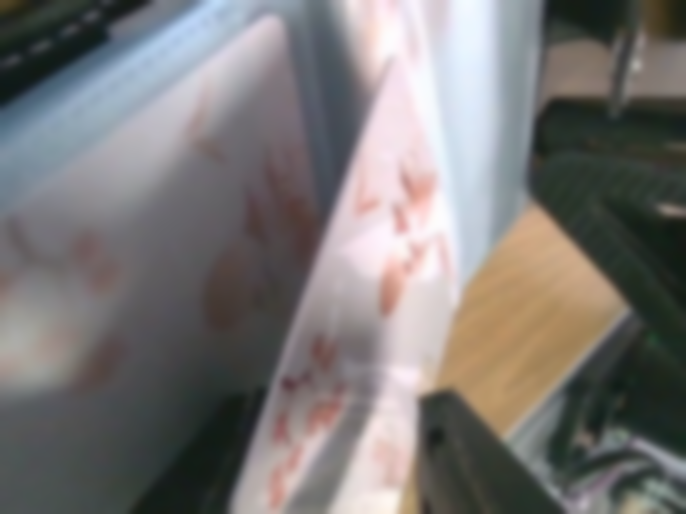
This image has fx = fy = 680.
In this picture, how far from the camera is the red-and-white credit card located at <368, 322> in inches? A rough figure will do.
4 in
